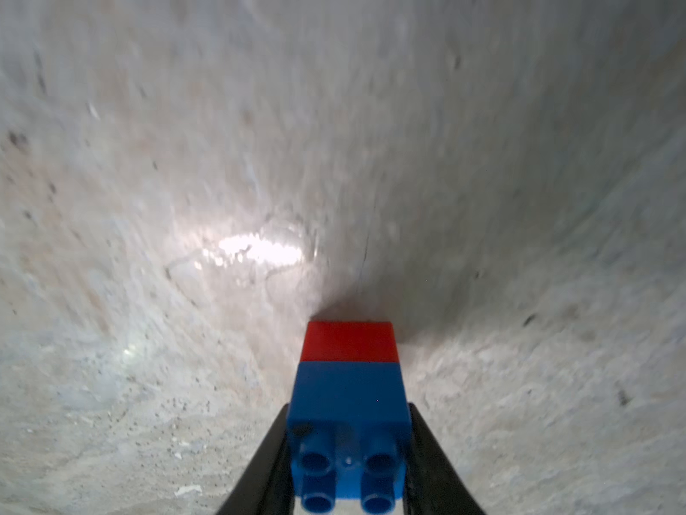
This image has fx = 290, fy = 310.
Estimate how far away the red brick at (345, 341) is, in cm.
9.9
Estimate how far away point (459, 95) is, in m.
0.077
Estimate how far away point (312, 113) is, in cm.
8.0
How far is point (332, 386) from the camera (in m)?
0.081
